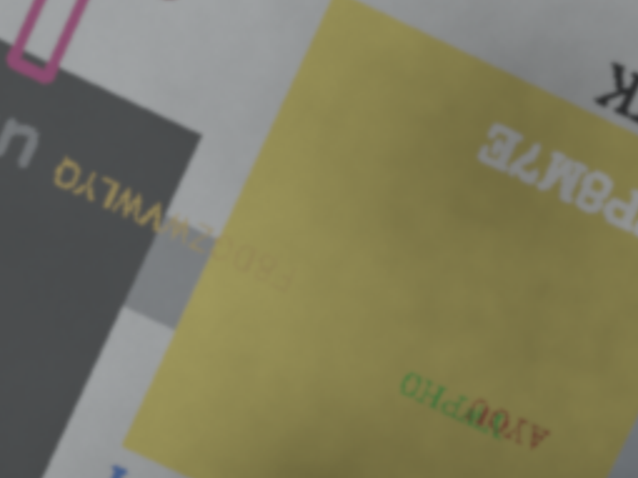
How far does the camera sit from point x=524, y=439, in millimetres?
170 millimetres
How far off is point x=456, y=183 from whoever took this picture, in millimetres?
165 millimetres
Need depth of point x=389, y=141 from the camera. (Unit: millimetres)
165 millimetres
At what distance from the camera does point x=203, y=206 appear, in millimetres?
169 millimetres
I want to know how far point x=436, y=153 is from the camera. (Unit: millimetres)
165 millimetres
Determine the distance from point x=389, y=141 to point x=524, y=439. (Unit: millimetres)
54 millimetres
how far point x=203, y=206 from point x=436, y=153
(Unit: millimetres)
39 millimetres
